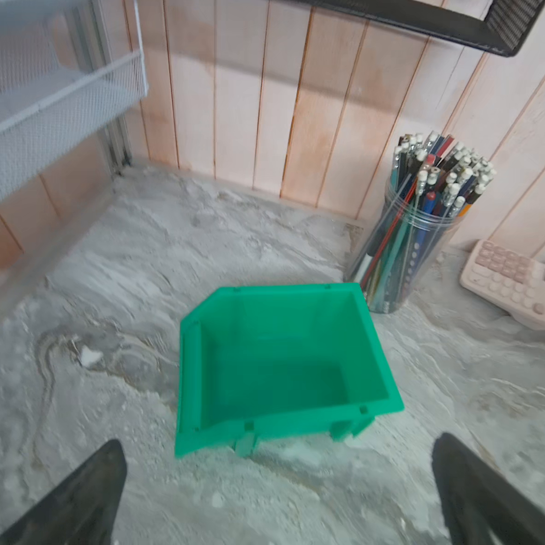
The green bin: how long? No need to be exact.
Approximately 18 cm.

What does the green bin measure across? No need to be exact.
Approximately 12 cm.

